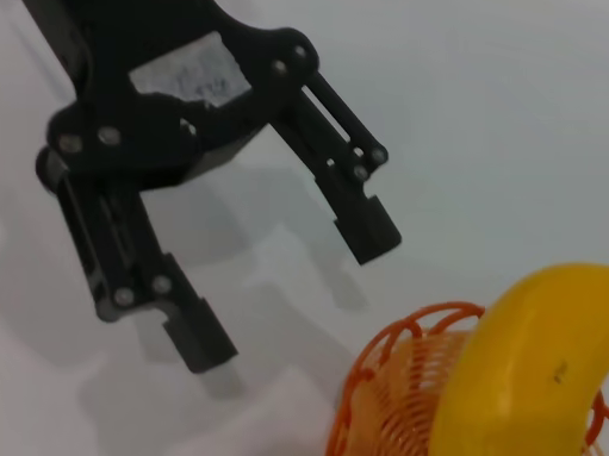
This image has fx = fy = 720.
point (365, 451) depth from viewpoint ... 0.255 m
the basket near (381, 400) depth (from camera) ... 0.260 m
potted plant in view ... Nope
